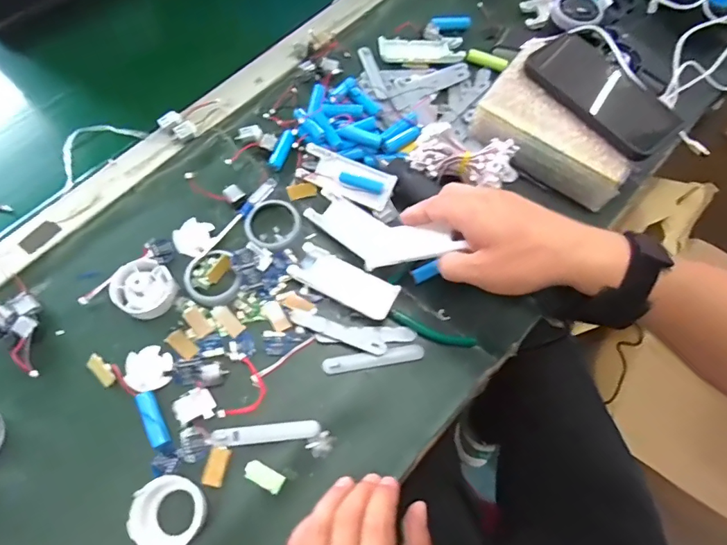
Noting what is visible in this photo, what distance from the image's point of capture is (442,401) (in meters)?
0.467

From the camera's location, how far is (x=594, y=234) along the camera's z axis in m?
0.353

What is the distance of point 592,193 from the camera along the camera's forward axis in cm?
49.7

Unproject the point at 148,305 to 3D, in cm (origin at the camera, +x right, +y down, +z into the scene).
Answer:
(-20.7, 3.2, 43.0)

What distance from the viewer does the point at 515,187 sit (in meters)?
0.537

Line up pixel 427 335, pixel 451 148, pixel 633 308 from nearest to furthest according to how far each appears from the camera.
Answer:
pixel 633 308, pixel 427 335, pixel 451 148

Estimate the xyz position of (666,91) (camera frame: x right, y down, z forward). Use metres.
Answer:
(0.361, -0.215, 0.568)

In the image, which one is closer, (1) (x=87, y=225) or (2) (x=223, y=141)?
(1) (x=87, y=225)

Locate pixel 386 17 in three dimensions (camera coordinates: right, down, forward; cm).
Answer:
(2.8, -32.7, 59.5)

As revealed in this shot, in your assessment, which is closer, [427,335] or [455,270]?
[455,270]

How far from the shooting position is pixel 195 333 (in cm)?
43.0

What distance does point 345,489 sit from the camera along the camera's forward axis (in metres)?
0.368

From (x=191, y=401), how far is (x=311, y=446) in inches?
4.57

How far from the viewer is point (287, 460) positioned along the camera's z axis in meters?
0.393

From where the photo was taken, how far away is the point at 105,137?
50.7 cm

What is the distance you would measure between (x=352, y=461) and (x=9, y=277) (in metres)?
0.377

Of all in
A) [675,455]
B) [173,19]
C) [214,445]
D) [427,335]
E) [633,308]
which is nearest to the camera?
[633,308]

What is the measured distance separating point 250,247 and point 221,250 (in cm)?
3.0

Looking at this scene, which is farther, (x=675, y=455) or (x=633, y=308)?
(x=675, y=455)

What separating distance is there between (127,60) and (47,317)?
34.9 centimetres

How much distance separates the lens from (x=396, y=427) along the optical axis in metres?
0.470

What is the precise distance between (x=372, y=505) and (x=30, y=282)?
38.5cm

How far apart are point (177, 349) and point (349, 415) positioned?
0.184 m
